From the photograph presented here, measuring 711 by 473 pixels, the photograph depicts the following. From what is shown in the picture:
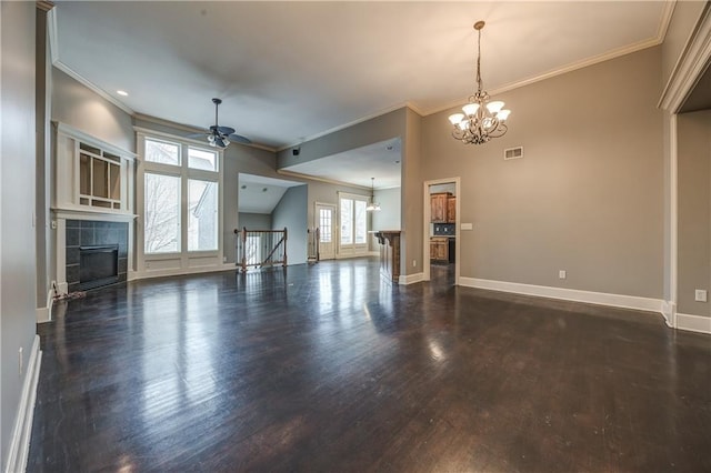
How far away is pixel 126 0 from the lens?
121 inches

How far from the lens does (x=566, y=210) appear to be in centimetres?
433

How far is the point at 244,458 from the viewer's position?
4.51 feet

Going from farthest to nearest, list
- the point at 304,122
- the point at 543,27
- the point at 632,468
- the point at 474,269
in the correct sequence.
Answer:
the point at 304,122 → the point at 474,269 → the point at 543,27 → the point at 632,468

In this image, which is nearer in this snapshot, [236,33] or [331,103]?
[236,33]

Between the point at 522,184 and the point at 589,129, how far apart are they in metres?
1.10

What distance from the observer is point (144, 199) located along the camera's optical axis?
20.6ft

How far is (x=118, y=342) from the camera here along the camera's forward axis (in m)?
2.79

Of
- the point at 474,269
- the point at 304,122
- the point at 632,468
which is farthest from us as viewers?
the point at 304,122

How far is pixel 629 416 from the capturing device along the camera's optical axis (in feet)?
5.56

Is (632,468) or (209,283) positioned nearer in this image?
(632,468)

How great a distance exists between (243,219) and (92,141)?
640cm

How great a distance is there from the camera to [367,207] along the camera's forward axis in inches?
477

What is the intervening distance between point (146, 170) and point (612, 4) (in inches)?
316

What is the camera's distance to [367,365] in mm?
2326

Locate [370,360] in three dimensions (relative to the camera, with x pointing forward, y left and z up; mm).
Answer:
(2422, -126, -1038)

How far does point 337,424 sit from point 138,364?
1816 millimetres

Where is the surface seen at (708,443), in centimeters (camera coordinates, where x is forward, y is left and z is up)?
(149, -182, -107)

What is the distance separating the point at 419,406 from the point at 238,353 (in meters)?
1.63

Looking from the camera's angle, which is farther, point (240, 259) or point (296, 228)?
point (296, 228)

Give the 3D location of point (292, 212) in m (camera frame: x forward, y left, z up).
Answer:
(10.73, 2.33, 0.89)

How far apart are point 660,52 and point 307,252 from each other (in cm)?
896

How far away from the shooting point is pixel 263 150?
330 inches
